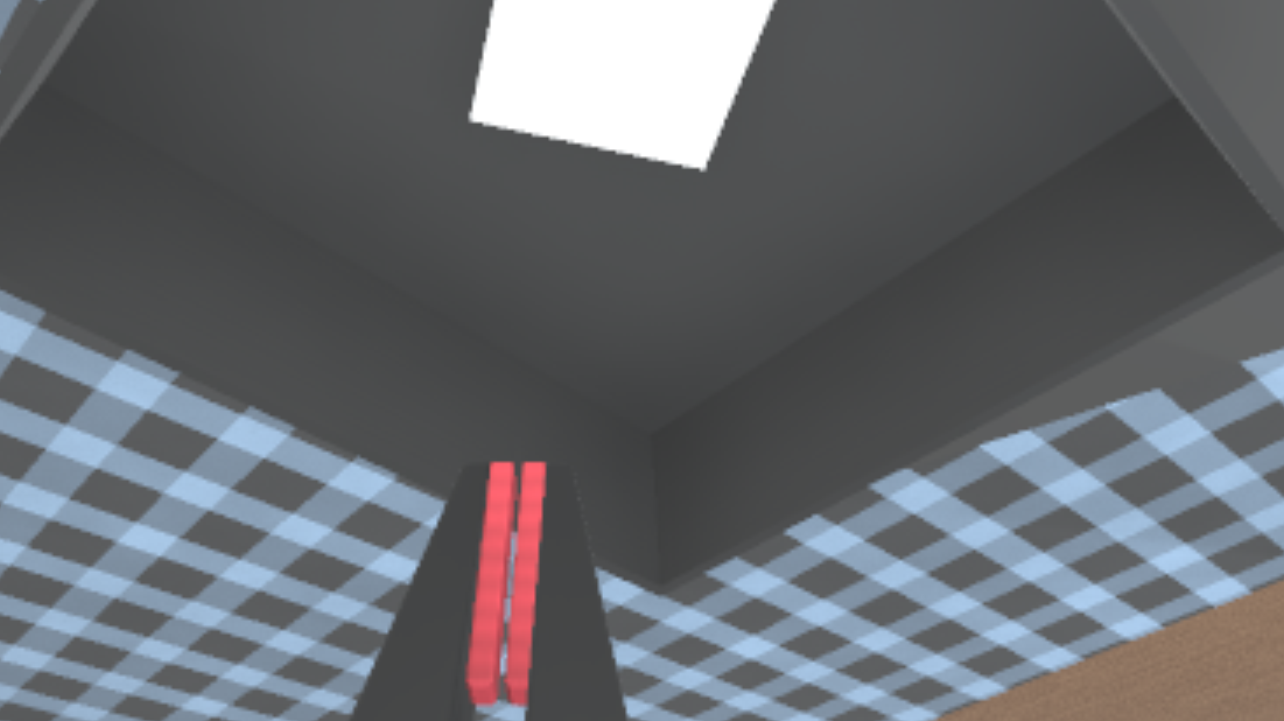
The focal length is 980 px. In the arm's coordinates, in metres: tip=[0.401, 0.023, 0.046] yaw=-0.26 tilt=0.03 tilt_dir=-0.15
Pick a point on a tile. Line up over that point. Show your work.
Tile: at (621, 22)
Going straight down, the gripper lands at: (544, 36)
Error right in the picture ≈ 0.013 m
Error up in the picture ≈ 0.002 m
Picture right, in the arm's axes = (cos(yaw), sin(yaw)) = (cos(-0.26), sin(-0.26)) = (0.966, -0.257)
Picture up, in the arm's axes = (-sin(yaw), cos(yaw)) = (0.257, 0.966)
Move = error right × picture right + error up × picture up = 0.013 × (0.966, -0.257) + 0.002 × (0.257, 0.966) = (0.013, -0.001) m
Target = tip + move = (0.401, 0.023) + (0.013, -0.001) = (0.414, 0.022) m
Distance to move = √(0.013² + (-0.001)²) = 0.013 m
Already lined up (within 0.02 m)? 0.013 < 0.02, so yes
